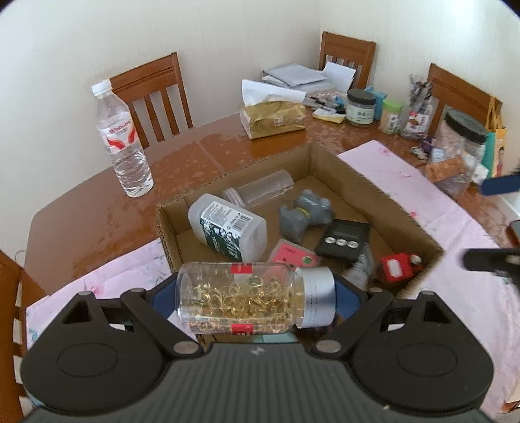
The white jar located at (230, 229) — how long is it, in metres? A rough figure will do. Looks like 0.10 metres.
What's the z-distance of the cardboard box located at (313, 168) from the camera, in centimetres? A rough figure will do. Estimated at 38 centimetres.
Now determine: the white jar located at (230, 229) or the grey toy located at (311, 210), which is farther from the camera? I think the grey toy.
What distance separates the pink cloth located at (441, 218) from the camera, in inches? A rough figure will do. The depth is 12 inches.
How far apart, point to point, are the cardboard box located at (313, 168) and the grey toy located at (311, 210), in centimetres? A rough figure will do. That's roughly 12 centimetres.
